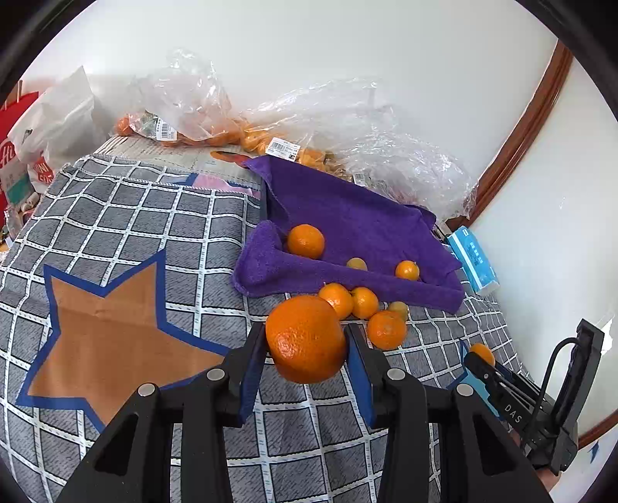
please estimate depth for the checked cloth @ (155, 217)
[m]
0.209

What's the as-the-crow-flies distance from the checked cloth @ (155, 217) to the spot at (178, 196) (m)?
0.043

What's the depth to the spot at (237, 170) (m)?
0.326

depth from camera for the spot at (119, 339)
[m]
0.125

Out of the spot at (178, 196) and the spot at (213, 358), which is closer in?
spot at (213, 358)

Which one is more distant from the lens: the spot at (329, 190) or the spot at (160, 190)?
spot at (329, 190)

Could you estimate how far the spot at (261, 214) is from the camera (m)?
0.258

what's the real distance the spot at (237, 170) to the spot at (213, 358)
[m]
0.276

